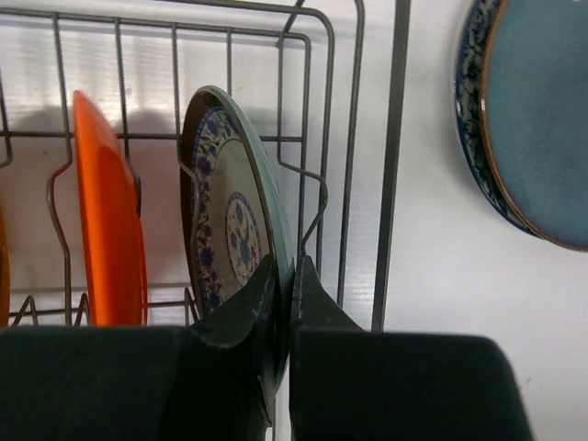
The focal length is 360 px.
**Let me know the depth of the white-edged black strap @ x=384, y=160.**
Can't see any white-edged black strap.

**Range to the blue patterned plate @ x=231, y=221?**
~18.6 cm.

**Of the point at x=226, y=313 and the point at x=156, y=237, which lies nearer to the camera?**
The point at x=226, y=313.

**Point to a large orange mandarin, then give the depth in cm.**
Not visible.

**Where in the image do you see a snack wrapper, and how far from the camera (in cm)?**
Not in the image.

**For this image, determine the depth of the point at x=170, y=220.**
~24.0 cm.

